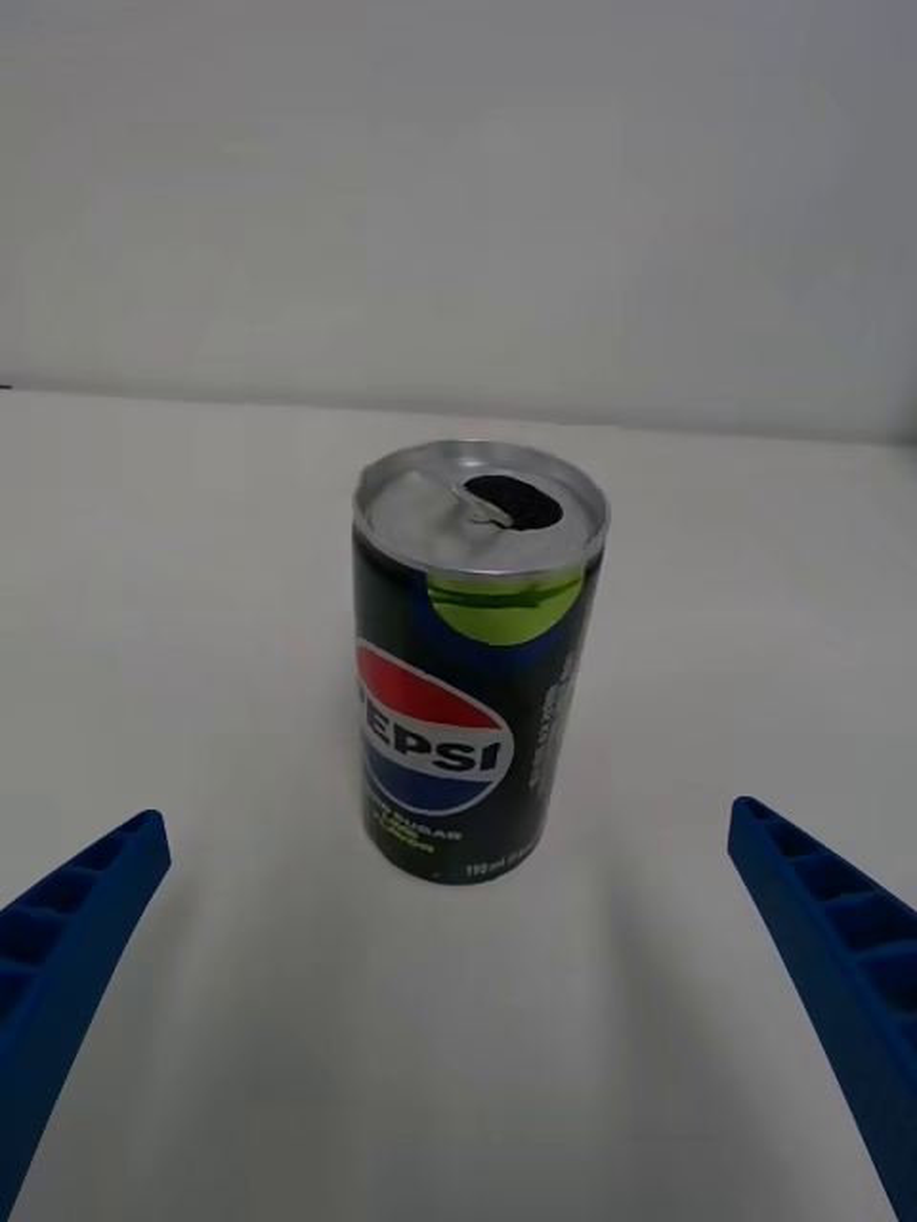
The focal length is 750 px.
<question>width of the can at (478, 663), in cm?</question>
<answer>approximately 4.9 cm</answer>
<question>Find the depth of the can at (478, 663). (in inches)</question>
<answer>approximately 5.7 in</answer>
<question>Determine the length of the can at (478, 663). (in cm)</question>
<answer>approximately 11.1 cm</answer>
